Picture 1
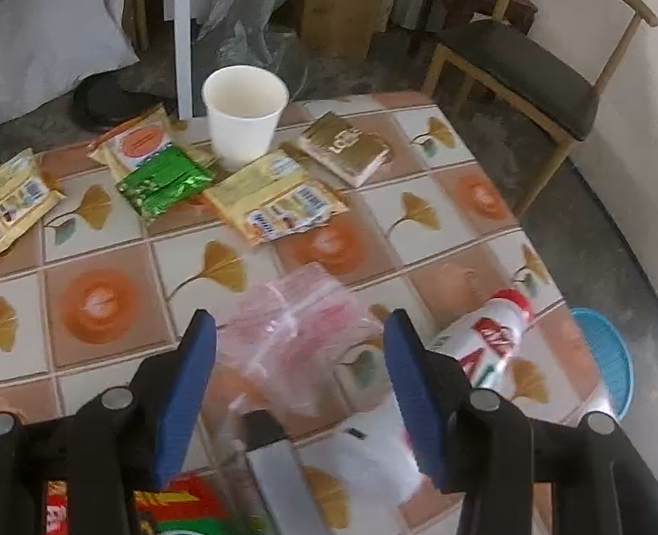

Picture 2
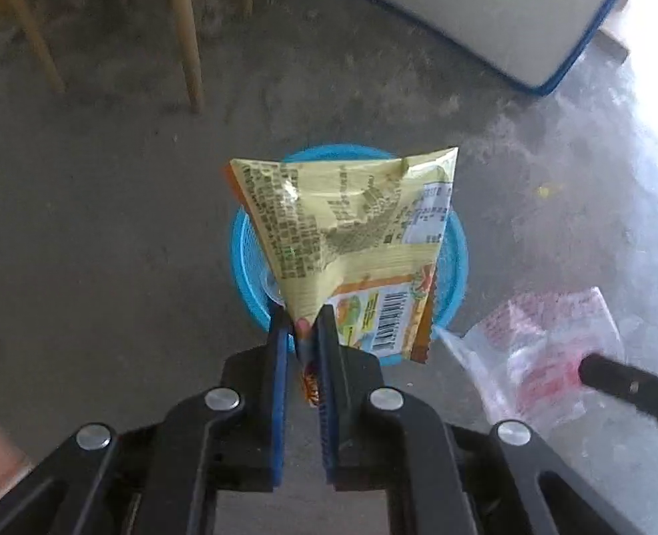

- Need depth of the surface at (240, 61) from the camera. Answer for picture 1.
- I'd estimate 100.1 cm.
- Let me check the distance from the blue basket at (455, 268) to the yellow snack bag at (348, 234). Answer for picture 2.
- Just about 35.0 cm.
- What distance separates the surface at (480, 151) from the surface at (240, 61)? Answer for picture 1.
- That's roughly 78.8 cm.
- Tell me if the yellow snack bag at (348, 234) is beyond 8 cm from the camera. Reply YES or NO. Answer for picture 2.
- YES
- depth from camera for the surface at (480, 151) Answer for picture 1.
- Estimated at 122.1 cm.
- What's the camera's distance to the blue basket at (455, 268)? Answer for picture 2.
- Its depth is about 44.1 cm.
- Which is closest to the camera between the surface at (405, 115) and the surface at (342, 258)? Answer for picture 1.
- The surface at (342, 258), I think.
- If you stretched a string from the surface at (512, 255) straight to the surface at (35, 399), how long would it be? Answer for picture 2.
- Just about 83.2 cm.
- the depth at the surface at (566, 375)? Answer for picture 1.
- I'd say 33.4 cm.
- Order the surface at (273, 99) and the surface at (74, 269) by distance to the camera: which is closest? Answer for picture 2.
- the surface at (74, 269)
